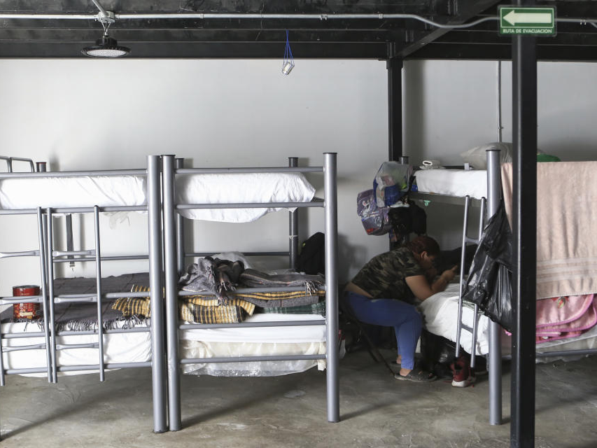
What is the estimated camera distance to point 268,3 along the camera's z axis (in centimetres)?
426

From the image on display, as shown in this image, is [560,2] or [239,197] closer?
[239,197]

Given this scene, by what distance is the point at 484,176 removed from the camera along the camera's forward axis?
3839mm

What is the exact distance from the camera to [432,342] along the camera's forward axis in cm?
477

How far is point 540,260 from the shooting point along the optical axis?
3531 mm

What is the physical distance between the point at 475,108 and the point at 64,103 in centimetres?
363

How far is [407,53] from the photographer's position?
5361 millimetres

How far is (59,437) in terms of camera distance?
12.3 feet

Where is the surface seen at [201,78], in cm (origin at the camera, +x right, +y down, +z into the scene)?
(-84, -126, 557)

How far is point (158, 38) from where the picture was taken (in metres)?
5.12

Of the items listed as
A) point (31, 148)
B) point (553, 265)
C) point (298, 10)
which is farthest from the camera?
point (31, 148)

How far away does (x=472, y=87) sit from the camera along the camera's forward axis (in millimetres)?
5930

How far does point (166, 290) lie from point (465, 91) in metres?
3.54

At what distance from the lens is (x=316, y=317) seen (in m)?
3.94

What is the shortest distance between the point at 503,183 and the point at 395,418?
1.56 meters

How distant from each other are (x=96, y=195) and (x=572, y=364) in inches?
147

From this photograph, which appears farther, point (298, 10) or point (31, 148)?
point (31, 148)

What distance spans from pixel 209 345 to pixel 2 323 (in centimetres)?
122

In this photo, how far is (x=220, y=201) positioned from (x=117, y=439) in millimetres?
1488

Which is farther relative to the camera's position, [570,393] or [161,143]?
[161,143]

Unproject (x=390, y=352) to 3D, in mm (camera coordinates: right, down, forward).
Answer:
(769, 1069, 5410)

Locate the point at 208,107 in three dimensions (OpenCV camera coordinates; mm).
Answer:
(-781, -1008, 5595)

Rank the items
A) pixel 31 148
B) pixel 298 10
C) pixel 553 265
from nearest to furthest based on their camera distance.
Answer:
1. pixel 553 265
2. pixel 298 10
3. pixel 31 148
